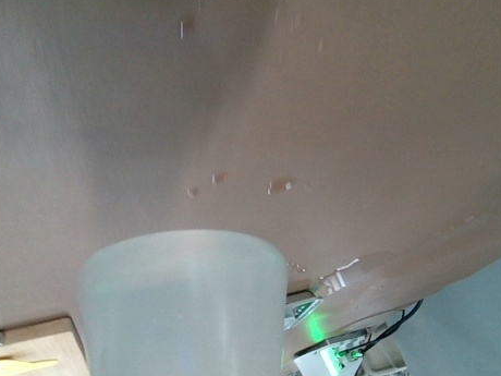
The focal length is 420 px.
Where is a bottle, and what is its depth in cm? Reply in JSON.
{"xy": [181, 348], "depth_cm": 11.2}
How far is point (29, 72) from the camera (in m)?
0.177
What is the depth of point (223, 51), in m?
0.198
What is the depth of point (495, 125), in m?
0.351
